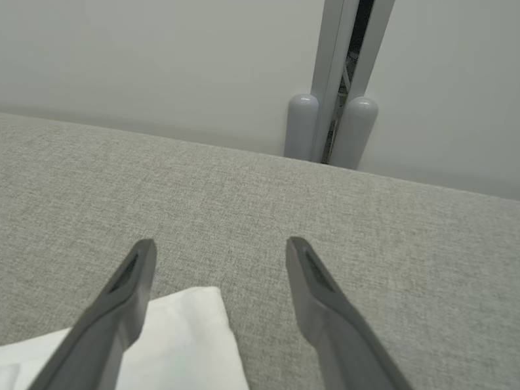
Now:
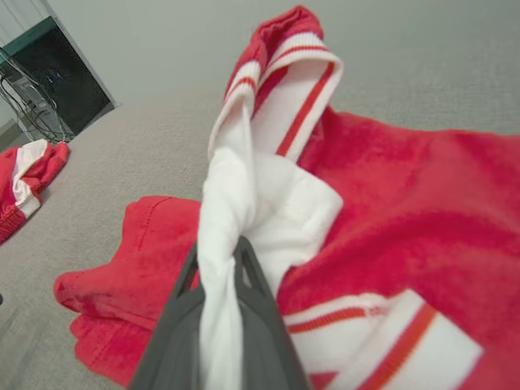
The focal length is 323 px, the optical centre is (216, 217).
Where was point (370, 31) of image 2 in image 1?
[186, 35]
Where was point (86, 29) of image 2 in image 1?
out of view
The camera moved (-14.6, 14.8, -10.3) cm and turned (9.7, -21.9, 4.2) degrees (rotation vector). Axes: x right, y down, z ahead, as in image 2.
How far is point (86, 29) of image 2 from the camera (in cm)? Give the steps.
Same point in image 1: out of view, so can't triangulate
Depth by eye ≈ 82.9 cm
